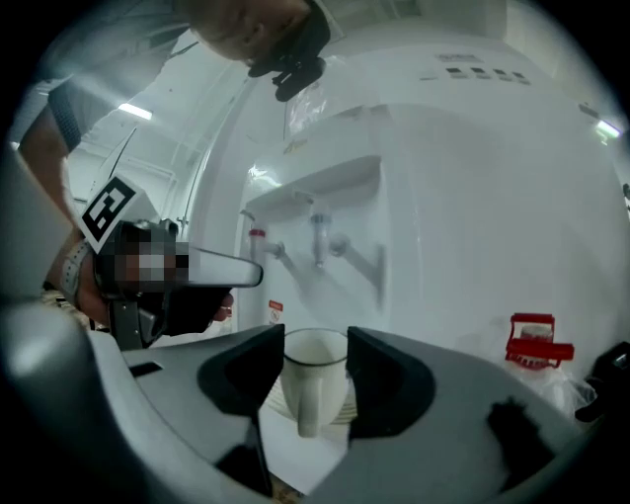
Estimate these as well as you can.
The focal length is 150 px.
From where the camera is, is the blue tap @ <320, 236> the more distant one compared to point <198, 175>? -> no
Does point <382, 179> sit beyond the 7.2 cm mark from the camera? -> yes
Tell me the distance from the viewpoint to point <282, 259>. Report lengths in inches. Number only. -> 9
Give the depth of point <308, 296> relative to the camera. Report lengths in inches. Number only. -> 8
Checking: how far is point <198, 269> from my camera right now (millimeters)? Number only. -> 101
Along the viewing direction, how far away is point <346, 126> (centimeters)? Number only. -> 16
